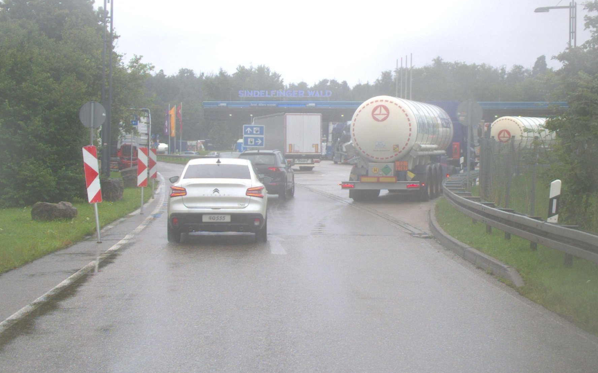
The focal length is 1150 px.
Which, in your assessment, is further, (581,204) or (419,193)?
(419,193)

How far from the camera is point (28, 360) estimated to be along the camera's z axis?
9564mm

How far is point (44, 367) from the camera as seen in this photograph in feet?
30.9

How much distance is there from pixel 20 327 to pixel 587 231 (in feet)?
25.3

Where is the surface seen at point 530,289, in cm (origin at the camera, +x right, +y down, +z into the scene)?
(283, 124, 1403)

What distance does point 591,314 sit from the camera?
1172 centimetres

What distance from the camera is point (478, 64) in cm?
3481

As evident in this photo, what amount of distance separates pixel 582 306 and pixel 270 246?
8.19 metres

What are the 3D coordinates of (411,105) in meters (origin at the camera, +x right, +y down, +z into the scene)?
(3.41, -2.45, 34.94)

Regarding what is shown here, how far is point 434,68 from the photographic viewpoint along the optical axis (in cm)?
3496

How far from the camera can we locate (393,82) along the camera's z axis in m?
35.2

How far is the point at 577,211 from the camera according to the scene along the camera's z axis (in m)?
14.6

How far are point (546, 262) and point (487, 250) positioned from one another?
9.61ft

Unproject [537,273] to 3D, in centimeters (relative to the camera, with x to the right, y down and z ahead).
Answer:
(303, 110, 1462)

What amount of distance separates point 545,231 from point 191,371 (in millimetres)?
7672

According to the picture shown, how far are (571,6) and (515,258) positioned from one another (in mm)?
40887

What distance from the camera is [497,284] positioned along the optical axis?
48.6ft

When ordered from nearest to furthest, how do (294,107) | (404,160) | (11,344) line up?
(11,344), (404,160), (294,107)

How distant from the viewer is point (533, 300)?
1319 cm

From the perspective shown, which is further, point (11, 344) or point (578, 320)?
point (578, 320)

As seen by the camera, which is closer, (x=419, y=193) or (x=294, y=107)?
(x=419, y=193)

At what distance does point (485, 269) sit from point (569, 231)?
2143 millimetres

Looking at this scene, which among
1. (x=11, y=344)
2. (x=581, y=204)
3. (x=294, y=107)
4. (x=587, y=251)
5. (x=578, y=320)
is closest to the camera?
(x=11, y=344)
